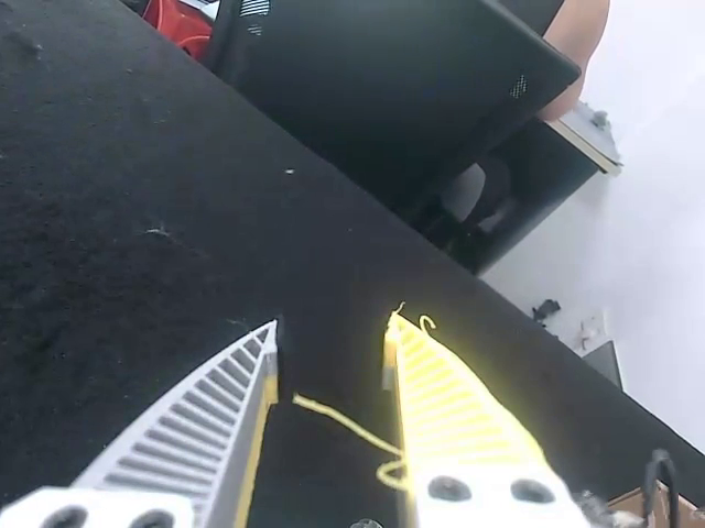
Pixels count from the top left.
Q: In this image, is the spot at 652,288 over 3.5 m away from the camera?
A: Nope
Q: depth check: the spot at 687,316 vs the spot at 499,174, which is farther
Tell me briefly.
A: Farther: the spot at 687,316
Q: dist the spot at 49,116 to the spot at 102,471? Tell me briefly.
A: Estimated: 0.323 m.
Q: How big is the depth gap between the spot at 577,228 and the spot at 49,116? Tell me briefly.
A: Around 1.491 m deeper.
